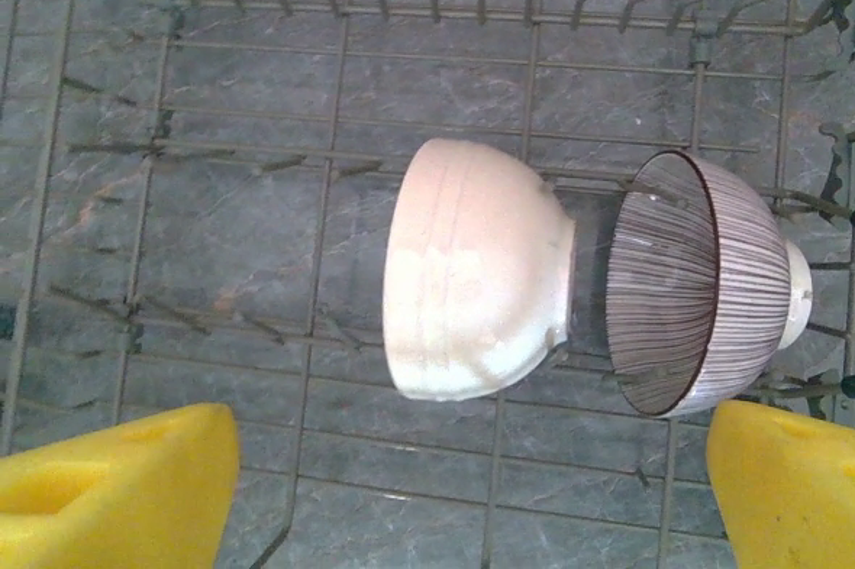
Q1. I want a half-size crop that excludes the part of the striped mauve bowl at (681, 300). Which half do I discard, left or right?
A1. Right

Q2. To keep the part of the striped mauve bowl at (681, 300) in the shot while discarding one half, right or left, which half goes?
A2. Left

